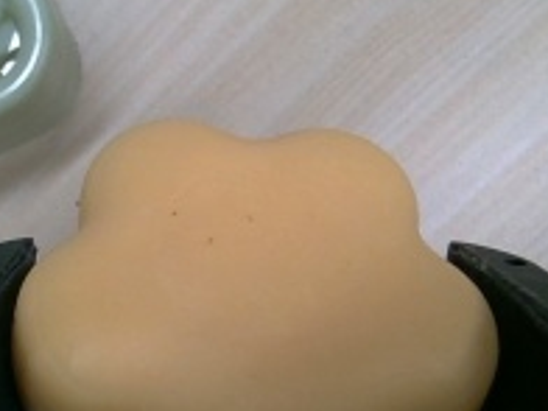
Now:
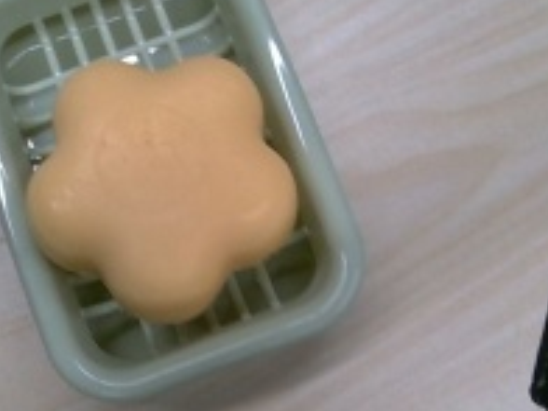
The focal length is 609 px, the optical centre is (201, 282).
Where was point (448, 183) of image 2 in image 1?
out of view
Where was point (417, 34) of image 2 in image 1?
out of view
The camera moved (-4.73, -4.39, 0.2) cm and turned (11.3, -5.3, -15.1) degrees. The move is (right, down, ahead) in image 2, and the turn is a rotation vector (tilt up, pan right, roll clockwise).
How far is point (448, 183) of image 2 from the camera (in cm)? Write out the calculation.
Same point in image 1: out of view, so can't triangulate
Depth by eye: about 18.6 cm
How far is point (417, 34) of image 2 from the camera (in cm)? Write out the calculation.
Same point in image 1: out of view, so can't triangulate
Depth by eye: about 19.2 cm
